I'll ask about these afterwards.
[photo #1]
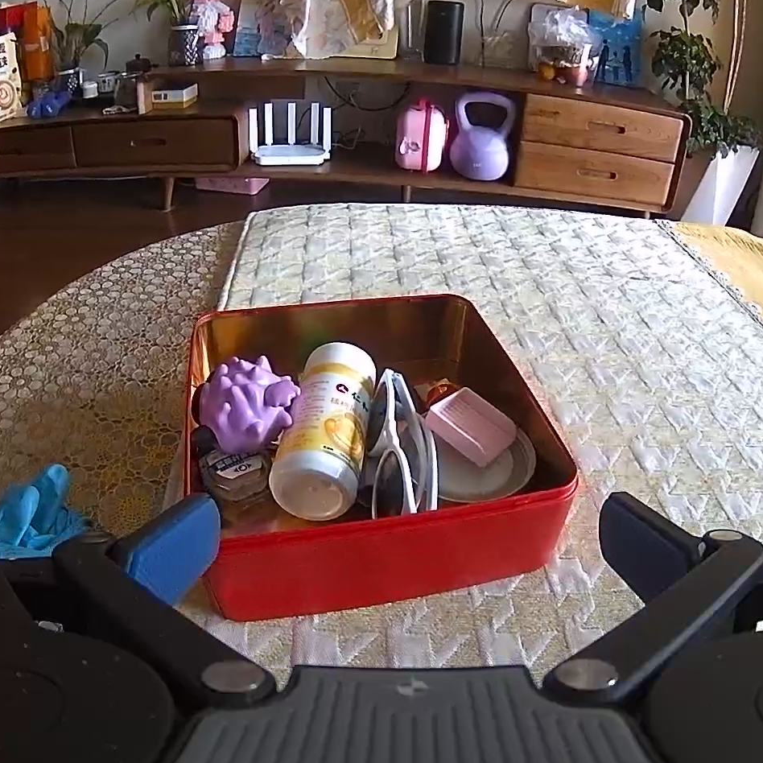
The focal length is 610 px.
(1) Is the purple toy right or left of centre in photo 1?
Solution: Left
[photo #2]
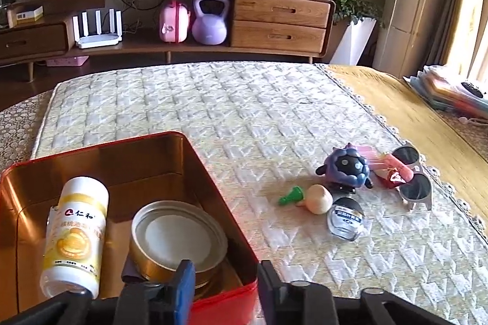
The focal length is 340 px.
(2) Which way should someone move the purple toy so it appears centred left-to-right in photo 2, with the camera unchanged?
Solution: Left
